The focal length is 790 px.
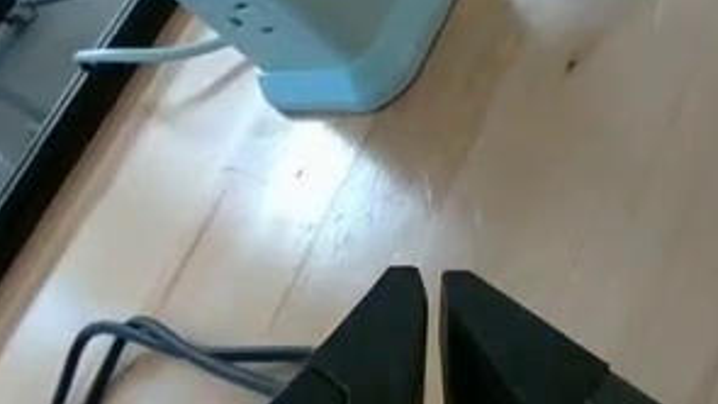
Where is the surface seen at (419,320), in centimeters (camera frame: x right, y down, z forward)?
(0.7, 1.3, 8.8)

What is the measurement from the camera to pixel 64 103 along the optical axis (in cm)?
42.2

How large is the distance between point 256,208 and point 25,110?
3.376 metres

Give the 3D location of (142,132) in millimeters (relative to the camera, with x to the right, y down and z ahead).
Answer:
(-106, -34, 384)

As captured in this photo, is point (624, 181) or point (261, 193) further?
point (261, 193)

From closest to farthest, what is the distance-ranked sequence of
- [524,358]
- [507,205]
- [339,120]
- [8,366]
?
1. [524,358]
2. [507,205]
3. [339,120]
4. [8,366]

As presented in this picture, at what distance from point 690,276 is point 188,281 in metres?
0.178

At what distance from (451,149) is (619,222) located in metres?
0.062

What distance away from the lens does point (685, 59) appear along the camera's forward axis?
18.5cm

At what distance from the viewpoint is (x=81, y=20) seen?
11.816 ft

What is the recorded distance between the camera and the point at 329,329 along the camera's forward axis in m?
0.220

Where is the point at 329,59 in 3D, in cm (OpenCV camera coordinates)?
(-1.0, -4.7, 25.8)

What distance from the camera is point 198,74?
0.376m

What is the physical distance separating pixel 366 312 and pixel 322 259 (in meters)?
0.150

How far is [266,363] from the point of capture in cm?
22.9

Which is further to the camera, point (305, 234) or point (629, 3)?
point (305, 234)

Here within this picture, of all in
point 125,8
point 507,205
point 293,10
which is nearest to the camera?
point 507,205

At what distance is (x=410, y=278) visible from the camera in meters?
0.102

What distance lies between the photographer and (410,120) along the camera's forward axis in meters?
0.245

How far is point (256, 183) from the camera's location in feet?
0.938

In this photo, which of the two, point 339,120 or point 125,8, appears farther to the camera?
point 125,8

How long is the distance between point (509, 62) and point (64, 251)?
0.240 metres

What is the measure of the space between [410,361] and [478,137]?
0.491ft
